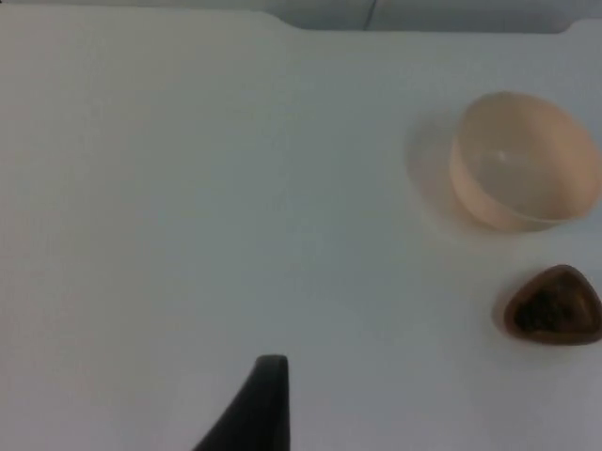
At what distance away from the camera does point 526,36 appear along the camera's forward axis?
27.73 inches

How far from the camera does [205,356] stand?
45.2 cm

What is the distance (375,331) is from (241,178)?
0.184 meters

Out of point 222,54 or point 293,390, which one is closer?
point 293,390

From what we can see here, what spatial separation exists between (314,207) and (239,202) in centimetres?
7.0

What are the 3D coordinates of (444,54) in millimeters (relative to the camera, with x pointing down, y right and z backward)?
(-207, 159, -662)

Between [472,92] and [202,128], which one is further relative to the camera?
[472,92]

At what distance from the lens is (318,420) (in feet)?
1.463

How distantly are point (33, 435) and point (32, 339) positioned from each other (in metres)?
0.069

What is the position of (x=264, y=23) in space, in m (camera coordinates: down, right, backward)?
(-0.230, -0.043, -0.629)

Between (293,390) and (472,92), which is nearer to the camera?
(293,390)

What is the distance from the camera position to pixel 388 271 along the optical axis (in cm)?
51.8

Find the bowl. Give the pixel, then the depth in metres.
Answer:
(523, 162), 0.589 metres

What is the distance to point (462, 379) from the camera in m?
0.484

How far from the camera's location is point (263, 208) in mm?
523

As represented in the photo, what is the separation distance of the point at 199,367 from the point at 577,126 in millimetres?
402

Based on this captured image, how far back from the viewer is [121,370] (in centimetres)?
43.4

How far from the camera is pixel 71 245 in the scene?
1.548 feet
